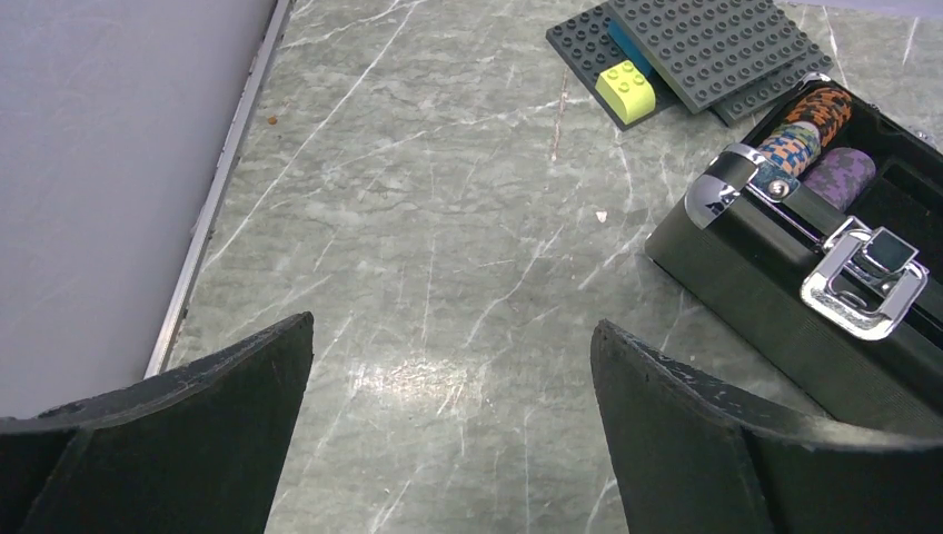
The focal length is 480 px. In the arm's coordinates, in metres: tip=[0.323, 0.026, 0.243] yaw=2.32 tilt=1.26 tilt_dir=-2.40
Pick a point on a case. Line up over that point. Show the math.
Case: at (813, 275)
Spot straight below the gripper: (457, 402)
Offset right in the image ≈ 0.114 m
Offset up in the image ≈ 0.015 m
Image right, in the arm's axes = (cos(yaw), sin(yaw)) = (cos(2.32), sin(2.32)) = (-0.681, 0.732)
Image up, in the arm's axes = (-sin(yaw), cos(yaw)) = (-0.732, -0.681)
Move = offset right × image right + offset up × image up = 0.114 × (-0.681, 0.732) + 0.015 × (-0.732, -0.681) = (-0.089, 0.073) m
Goal = tip + move = (0.323, 0.026) + (-0.089, 0.073) = (0.234, 0.099) m
Distance to move = √((-0.089)² + 0.073²) = 0.115 m
Lined up before moving (within 0.02 m)? 0.115 ≥ 0.02, so no
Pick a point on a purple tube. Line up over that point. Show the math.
Purple tube: at (843, 172)
Spot straight below the gripper: (457, 402)
Offset right in the image ≈ 0.301 m
Offset up in the image ≈ 0.171 m
Image right, in the arm's axes = (cos(yaw), sin(yaw)) = (cos(2.32), sin(2.32)) = (-0.681, 0.732)
Image up, in the arm's axes = (-sin(yaw), cos(yaw)) = (-0.732, -0.681)
Move = offset right × image right + offset up × image up = 0.301 × (-0.681, 0.732) + 0.171 × (-0.732, -0.681) = (-0.330, 0.104) m
Goal = tip + move = (0.323, 0.026) + (-0.330, 0.104) = (-0.007, 0.130) m
Distance to move = √((-0.330)² + 0.104²) = 0.346 m
Lined up before moving (within 0.02 m)? 0.346 ≥ 0.02, so no
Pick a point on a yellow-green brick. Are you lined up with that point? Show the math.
Yellow-green brick: at (623, 88)
Spot straight below the gripper: (457, 402)
Offset right in the image ≈ 0.141 m
Offset up in the image ≈ 0.261 m
Image right, in the arm's axes = (cos(yaw), sin(yaw)) = (cos(2.32), sin(2.32)) = (-0.681, 0.732)
Image up, in the arm's axes = (-sin(yaw), cos(yaw)) = (-0.732, -0.681)
Move = offset right × image right + offset up × image up = 0.141 × (-0.681, 0.732) + 0.261 × (-0.732, -0.681) = (-0.287, -0.075) m
Goal = tip + move = (0.323, 0.026) + (-0.287, -0.075) = (0.036, -0.049) m
Distance to move = √((-0.287)² + (-0.075)²) = 0.297 m
Lined up (within 0.02 m)? 0.297 ≥ 0.02, so no
